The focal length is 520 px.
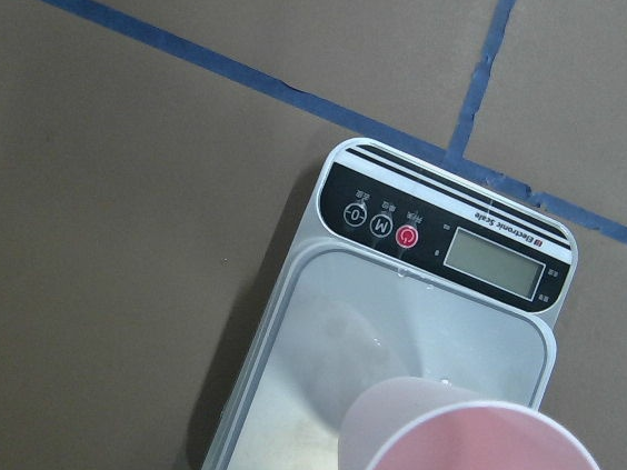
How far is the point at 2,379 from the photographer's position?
0.829 ft

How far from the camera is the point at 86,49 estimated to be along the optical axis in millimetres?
256

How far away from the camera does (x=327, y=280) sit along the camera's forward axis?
246 millimetres

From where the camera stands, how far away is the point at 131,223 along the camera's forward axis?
0.858 ft

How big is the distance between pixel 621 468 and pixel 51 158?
1.204ft

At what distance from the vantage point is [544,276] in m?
0.281

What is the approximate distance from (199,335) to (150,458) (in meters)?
0.068

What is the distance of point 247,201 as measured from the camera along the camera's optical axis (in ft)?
0.888

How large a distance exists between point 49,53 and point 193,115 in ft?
0.244

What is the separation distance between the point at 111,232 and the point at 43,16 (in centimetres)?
11.1

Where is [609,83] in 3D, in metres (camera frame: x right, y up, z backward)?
(0.173, 0.088, -0.304)

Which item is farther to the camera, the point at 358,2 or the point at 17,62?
the point at 358,2

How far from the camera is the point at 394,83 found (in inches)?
11.13

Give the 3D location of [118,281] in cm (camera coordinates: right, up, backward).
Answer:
(-9.9, -2.4, -26.1)

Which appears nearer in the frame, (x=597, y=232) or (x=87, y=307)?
(x=87, y=307)

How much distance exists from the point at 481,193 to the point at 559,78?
0.296ft

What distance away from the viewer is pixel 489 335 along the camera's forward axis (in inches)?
10.28

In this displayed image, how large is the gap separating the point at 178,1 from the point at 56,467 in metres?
0.244

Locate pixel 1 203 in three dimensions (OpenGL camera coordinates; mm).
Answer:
(-152, 15, -251)

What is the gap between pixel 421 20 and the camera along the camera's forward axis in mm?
285
